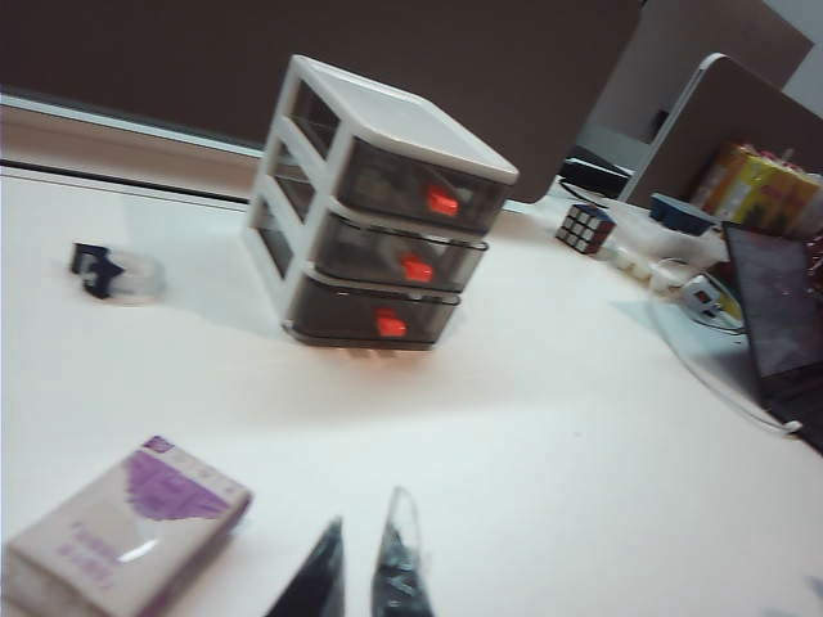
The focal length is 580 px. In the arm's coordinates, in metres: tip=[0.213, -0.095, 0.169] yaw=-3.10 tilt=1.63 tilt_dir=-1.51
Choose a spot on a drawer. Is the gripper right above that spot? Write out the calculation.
Drawer: at (388, 207)
Going straight down, the gripper lands: below the picture
Offset right in the picture ~ -0.002 m
Offset up in the picture ~ 0.315 m
Picture right, in the arm's axes = (cos(yaw), sin(yaw)) = (cos(-3.10), sin(-3.10)) = (-0.999, -0.042)
Picture up, in the arm's axes = (-sin(yaw), cos(yaw)) = (0.042, -0.999)
Move = offset right * picture right + offset up * picture up = -0.002 * (-0.999, -0.042) + 0.315 * (0.042, -0.999) = (0.015, -0.315) m
Goal = tip + move = (0.213, -0.095) + (0.015, -0.315) = (0.228, -0.410) m
Distance to move = sqrt(0.015**2 + (-0.315)**2) = 0.315 m
Lined up (within 0.02 m)? 0.315 >= 0.02, so no
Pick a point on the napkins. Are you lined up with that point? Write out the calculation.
Napkins: at (127, 527)
Going straight down, the gripper lands: below the picture
Offset right in the picture ~ -0.062 m
Offset up in the picture ~ 0.094 m
Picture right, in the arm's axes = (cos(yaw), sin(yaw)) = (cos(-3.10), sin(-3.10)) = (-0.999, -0.042)
Picture up, in the arm's axes = (-sin(yaw), cos(yaw)) = (0.042, -0.999)
Move = offset right * picture right + offset up * picture up = -0.062 * (-0.999, -0.042) + 0.094 * (0.042, -0.999) = (0.066, -0.091) m
Goal = tip + move = (0.213, -0.095) + (0.066, -0.091) = (0.279, -0.186) m
Distance to move = sqrt(0.066**2 + (-0.091)**2) = 0.112 m
Lined up (within 0.02 m)? 0.112 >= 0.02, so no
